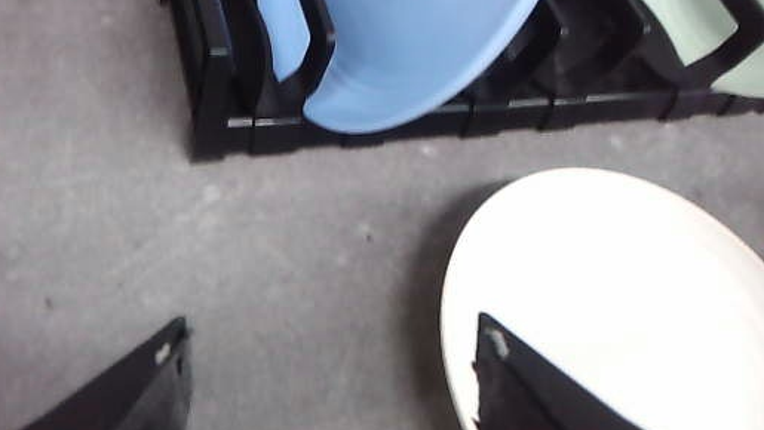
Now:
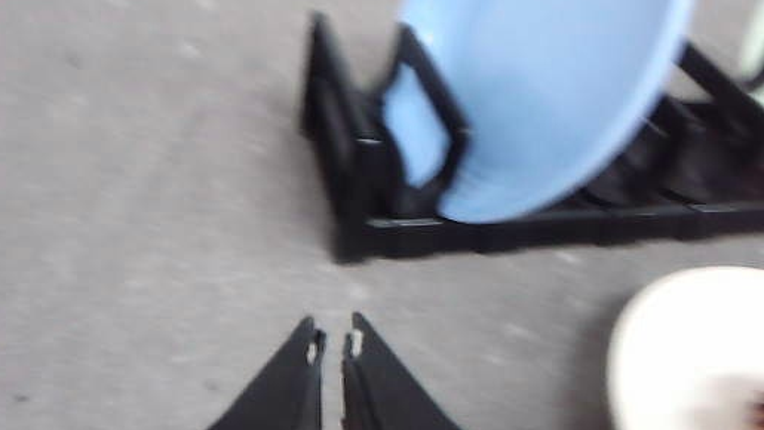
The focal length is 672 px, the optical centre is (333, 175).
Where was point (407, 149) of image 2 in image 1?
[274, 33]
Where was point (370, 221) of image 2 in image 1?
[227, 120]
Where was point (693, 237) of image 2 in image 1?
[552, 128]
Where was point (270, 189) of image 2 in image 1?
[121, 72]
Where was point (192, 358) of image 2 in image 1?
[28, 272]
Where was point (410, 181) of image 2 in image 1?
[274, 70]
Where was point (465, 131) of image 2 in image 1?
[327, 37]
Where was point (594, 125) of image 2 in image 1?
[453, 43]
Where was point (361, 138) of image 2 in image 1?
[208, 47]
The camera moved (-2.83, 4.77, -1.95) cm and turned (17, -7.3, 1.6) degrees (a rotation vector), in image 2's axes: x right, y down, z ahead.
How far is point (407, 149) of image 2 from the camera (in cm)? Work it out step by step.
Match in image 1: (274, 33)
Lens distortion: small
Corrected for the turn = (274, 33) rotated by (-17, 7.3, -1.6) degrees = (360, 235)
Shift in y = 235 - 149 = 86 px
Pixels from centre = 235 - 175 = 60 px
Depth = (focal length * move down - pixels from centre * move ahead) / shift = (672 * 4.77 - 60 * (-1.95)) / 86 = (3205.44 - (-117)) / 86 = 3322.44 / 86 = 38.6 cm
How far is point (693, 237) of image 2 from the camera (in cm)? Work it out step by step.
Match in image 1: (552, 128)
Lens distortion: small
Corrected for the turn = (552, 128) rotated by (-17, 7.3, -1.6) degrees = (660, 325)
Shift in y = 325 - 237 = 88 px
Pixels from centre = 325 - 175 = 150 px
Depth = (focal length * move down - pixels from centre * move ahead) / shift = (672 * 4.77 - 150 * (-1.95)) / 88 = (3205.44 - (-292.5)) / 88 = 3497.94 / 88 = 39.7 cm
